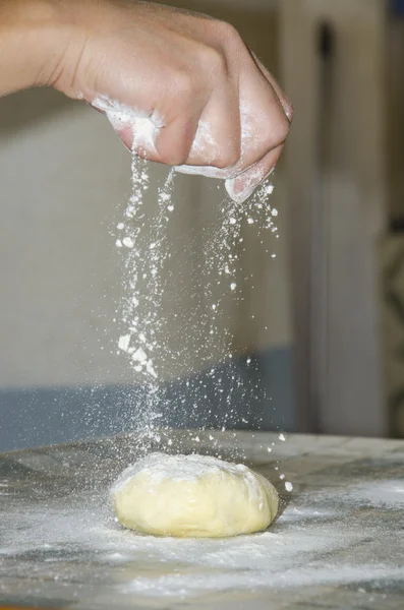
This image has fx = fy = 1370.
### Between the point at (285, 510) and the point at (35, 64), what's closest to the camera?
the point at (35, 64)

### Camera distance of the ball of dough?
71.9 centimetres

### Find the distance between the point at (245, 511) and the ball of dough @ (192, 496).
2.9 centimetres

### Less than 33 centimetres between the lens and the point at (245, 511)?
no

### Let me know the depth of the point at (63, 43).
65.8 centimetres

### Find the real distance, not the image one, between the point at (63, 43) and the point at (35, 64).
1.8 centimetres

